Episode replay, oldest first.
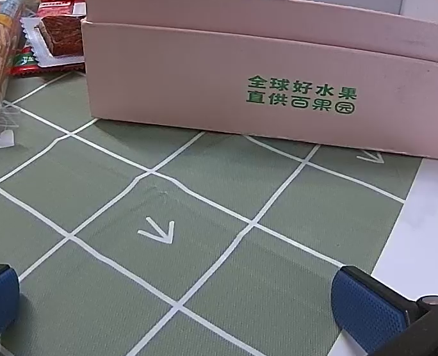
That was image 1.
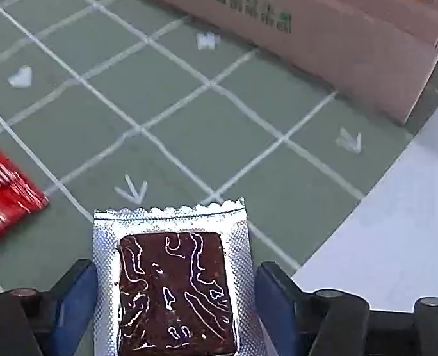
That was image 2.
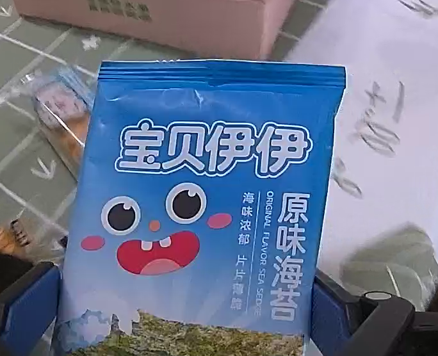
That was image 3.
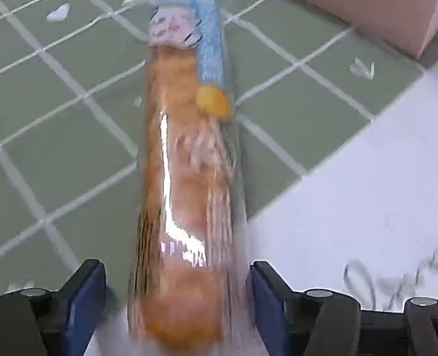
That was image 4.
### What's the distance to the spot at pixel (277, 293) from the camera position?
Approximately 4.4 inches

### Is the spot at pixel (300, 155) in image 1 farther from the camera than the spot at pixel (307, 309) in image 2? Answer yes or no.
Yes

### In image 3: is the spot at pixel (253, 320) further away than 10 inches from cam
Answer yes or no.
No

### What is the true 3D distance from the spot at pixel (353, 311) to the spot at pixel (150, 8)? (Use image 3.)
Approximately 9.5 inches

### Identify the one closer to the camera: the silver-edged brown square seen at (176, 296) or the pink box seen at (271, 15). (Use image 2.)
The silver-edged brown square

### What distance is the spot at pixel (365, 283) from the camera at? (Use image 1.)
Approximately 4.7 inches

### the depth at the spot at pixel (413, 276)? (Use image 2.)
Approximately 7.6 inches

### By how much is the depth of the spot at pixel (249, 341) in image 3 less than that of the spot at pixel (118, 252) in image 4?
2.2 inches

